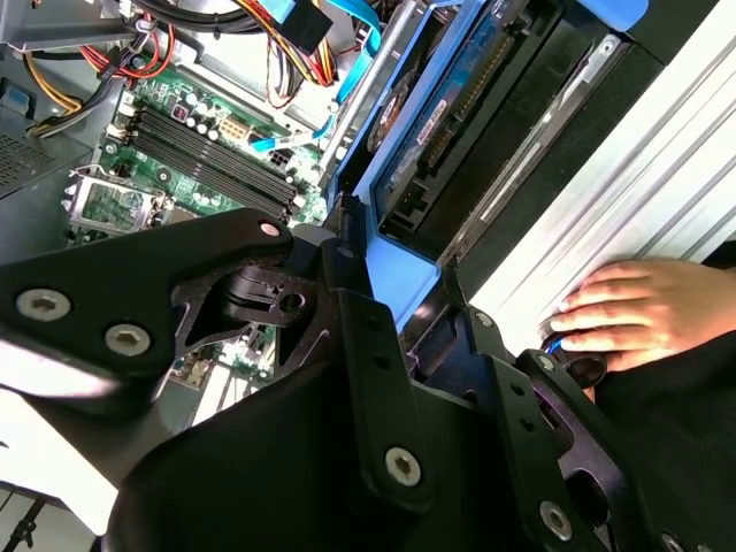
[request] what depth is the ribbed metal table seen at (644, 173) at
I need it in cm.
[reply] From where the picture was taken, the ribbed metal table seen at (644, 173) is about 39 centimetres away.
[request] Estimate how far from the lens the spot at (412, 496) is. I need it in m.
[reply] From where the picture was taken, the spot at (412, 496) is about 0.06 metres away.
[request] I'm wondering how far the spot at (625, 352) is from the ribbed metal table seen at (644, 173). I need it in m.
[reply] Taking depth into account, the ribbed metal table seen at (644, 173) and the spot at (625, 352) are 0.18 metres apart.
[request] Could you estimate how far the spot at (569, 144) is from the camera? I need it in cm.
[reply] The estimated depth of the spot at (569, 144) from the camera is 21 centimetres.
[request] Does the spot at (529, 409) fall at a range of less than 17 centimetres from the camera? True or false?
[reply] True.
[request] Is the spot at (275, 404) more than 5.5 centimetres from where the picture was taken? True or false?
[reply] True.
